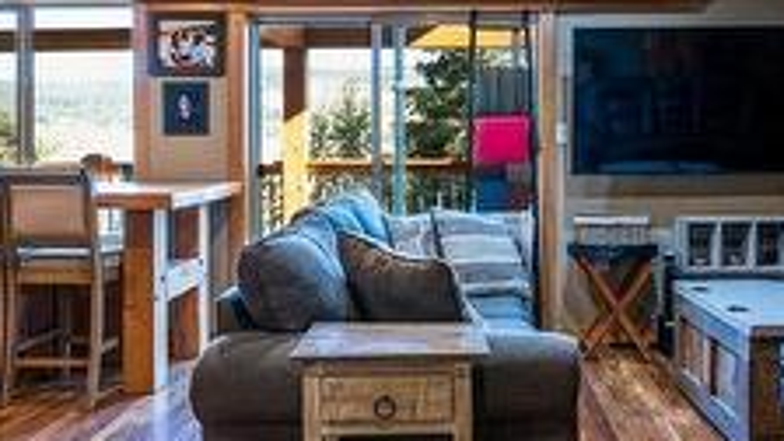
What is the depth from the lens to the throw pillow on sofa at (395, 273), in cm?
233.2
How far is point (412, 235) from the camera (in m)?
4.17
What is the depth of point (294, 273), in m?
2.31
